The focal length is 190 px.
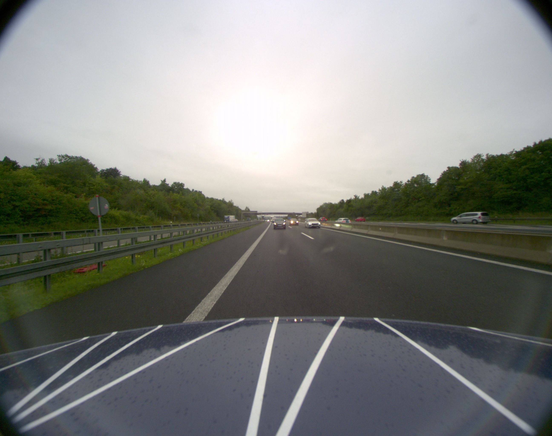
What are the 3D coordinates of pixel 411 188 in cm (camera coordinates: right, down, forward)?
(3595, -841, 5193)

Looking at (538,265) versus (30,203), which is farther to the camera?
(30,203)

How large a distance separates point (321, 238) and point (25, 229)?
2577 cm

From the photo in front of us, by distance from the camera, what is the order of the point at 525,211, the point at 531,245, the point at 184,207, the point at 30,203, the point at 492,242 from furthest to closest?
the point at 184,207 → the point at 525,211 → the point at 30,203 → the point at 492,242 → the point at 531,245

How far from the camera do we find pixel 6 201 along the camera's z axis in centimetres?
1564

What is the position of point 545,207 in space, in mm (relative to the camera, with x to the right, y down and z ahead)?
(37757, -1800, 27236)

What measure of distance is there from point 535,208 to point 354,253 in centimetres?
3976

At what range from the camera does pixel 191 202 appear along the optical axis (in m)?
76.6

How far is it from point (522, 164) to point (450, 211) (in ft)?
39.2

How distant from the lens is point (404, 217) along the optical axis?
5194cm

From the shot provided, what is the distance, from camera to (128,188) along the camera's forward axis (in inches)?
2320

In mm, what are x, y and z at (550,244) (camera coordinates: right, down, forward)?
(4473, 397, 3171)

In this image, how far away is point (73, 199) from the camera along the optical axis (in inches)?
857

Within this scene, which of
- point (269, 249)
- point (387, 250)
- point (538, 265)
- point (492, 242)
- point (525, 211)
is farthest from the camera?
point (525, 211)

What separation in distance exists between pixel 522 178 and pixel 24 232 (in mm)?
61126

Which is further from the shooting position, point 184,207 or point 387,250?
point 184,207

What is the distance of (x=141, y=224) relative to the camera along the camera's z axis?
30.0m

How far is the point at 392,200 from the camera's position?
59.7 m

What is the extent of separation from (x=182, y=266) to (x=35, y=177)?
1078 inches

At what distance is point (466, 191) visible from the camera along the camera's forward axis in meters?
39.9

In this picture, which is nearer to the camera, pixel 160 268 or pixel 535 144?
pixel 160 268

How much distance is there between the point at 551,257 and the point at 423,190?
68.2m

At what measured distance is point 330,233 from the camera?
19466mm
